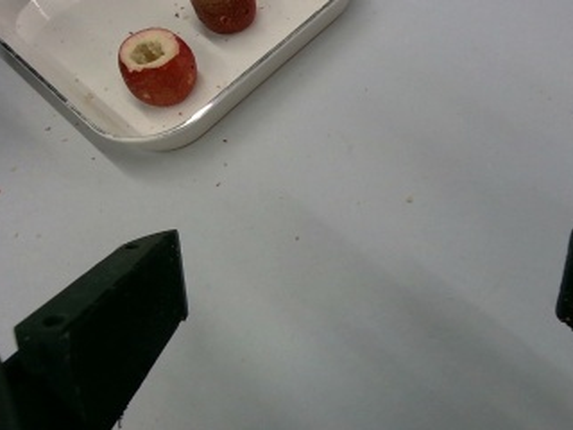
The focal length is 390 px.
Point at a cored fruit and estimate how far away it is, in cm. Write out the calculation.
Pixel: (156, 58)
Endpoints: (119, 67), (196, 67)
Apparent span = 196 − 119 = 77 px
Actual span ≈ 3.0 cm
Depth = focal length × actual span / apparent span = 390 × 3.0 / 77 = 15.2 cm
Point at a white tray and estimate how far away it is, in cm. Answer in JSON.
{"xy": [61, 34], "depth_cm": 19.2}
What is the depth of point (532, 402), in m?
0.122
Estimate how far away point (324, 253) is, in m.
0.145
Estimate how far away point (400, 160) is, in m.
0.159
